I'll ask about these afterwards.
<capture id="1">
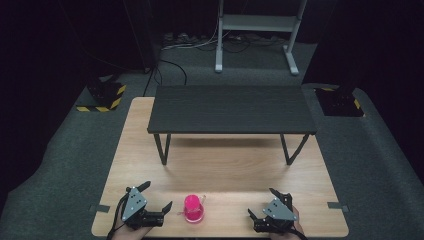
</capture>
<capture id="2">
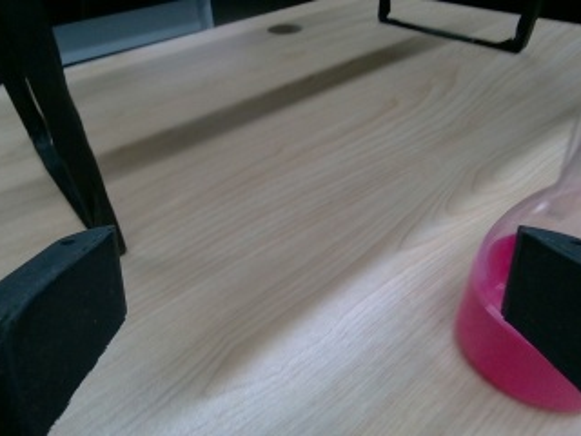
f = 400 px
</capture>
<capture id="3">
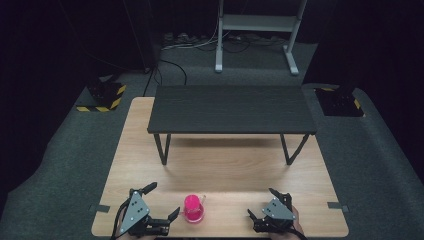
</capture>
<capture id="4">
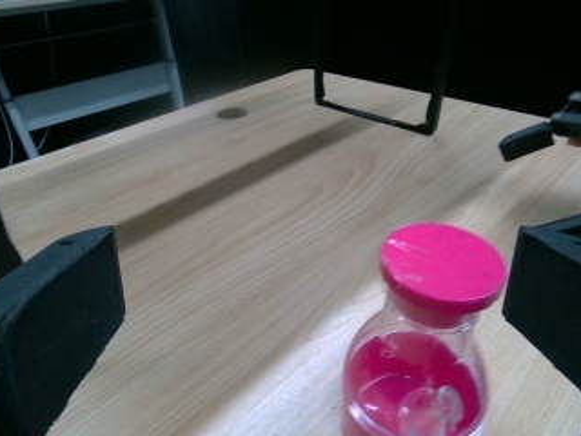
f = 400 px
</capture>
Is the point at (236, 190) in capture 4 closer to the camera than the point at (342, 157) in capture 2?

No

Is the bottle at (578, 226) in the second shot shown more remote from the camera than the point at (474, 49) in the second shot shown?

No

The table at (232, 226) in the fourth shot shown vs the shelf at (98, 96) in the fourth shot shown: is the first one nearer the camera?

Yes

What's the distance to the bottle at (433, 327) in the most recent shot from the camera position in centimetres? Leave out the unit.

14

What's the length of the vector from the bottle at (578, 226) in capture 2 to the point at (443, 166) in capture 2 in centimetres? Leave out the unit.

17

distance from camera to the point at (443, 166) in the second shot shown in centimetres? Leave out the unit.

29

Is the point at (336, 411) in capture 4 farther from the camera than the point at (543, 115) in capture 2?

No

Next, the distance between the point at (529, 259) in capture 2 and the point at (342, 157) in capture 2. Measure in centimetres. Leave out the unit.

22

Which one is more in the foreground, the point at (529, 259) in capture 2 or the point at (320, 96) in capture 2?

point at (529, 259) in capture 2

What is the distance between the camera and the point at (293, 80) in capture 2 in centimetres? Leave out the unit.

41

